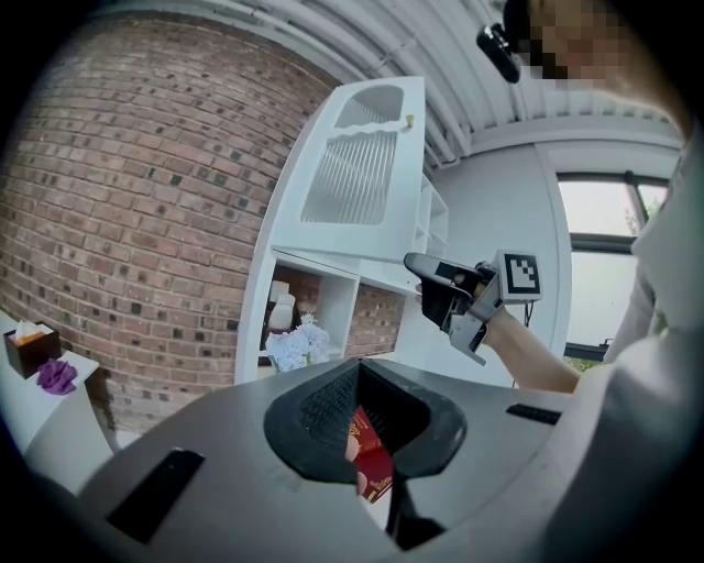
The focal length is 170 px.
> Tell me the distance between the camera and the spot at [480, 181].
114.1 centimetres
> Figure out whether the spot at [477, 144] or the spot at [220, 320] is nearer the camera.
the spot at [220, 320]
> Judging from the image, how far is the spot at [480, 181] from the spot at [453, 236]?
59.5 centimetres
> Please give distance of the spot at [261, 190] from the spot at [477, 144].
184.4 centimetres
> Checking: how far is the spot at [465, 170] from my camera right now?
125.3 centimetres
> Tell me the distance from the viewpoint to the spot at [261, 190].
57.3 centimetres
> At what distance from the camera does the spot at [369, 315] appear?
100.8 centimetres
